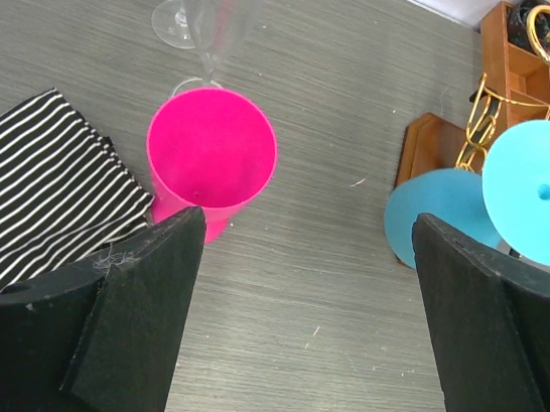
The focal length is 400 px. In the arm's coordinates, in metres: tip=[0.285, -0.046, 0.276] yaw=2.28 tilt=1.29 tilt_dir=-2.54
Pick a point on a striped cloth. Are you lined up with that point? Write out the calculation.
Striped cloth: at (65, 197)
Where the gripper would land if it went straight down: (214, 288)
Gap right in the picture ≈ -0.139 m
Gap up in the picture ≈ 0.069 m
Picture right, in the arm's axes = (cos(yaw), sin(yaw)) = (cos(2.28), sin(2.28)) = (-0.651, 0.759)
Picture up, in the arm's axes = (-sin(yaw), cos(yaw)) = (-0.759, -0.651)
Move = gap right × picture right + gap up × picture up = -0.139 × (-0.651, 0.759) + 0.069 × (-0.759, -0.651) = (0.038, -0.150) m
Goal = tip + move = (0.285, -0.046) + (0.038, -0.150) = (0.323, -0.196) m
Distance to move = √(0.038² + (-0.150)²) = 0.155 m
Lined up (within 0.02 m)? 0.155 ≥ 0.02, so no
